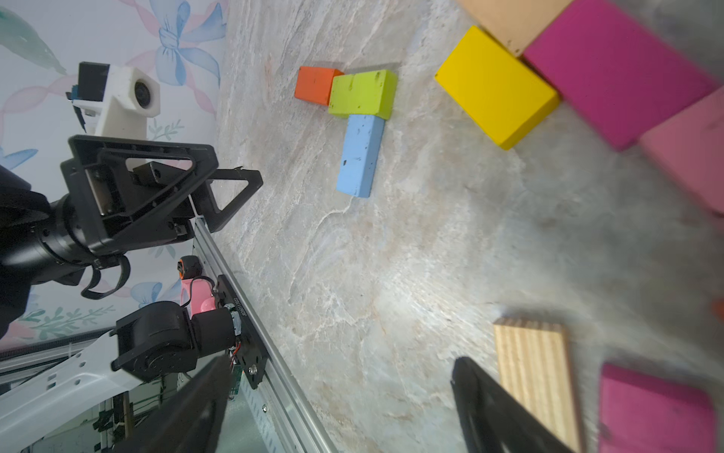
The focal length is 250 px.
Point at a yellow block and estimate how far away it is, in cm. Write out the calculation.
Pixel: (494, 85)
Edges: (451, 52), (535, 125)
Size in the image = √((535 − 451)² + (125 − 52)²) = 111 px
Physical size ≈ 6.3 cm
Distance from the camera = focal length × physical size / size in the image = 250 × 6.3 / 111 = 14.2 cm
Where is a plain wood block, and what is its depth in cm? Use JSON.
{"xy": [536, 372], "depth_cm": 12.5}
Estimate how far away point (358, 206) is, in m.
0.228
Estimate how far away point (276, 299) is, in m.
0.337
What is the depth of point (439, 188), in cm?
17.4
